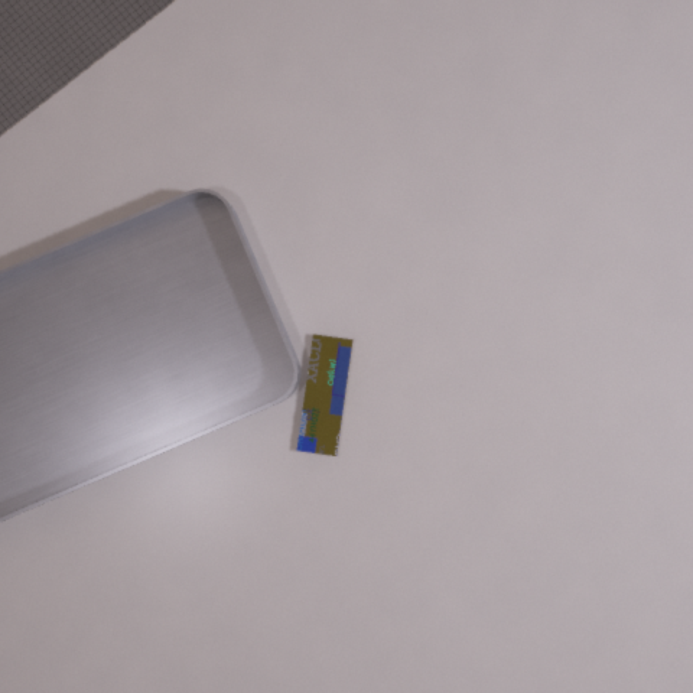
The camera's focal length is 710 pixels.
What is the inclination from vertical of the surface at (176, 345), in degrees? 90 degrees
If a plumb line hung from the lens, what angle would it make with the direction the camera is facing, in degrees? 4 degrees
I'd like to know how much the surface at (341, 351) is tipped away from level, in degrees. 0 degrees
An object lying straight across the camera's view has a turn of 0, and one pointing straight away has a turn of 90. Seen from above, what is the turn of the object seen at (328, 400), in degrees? 82 degrees
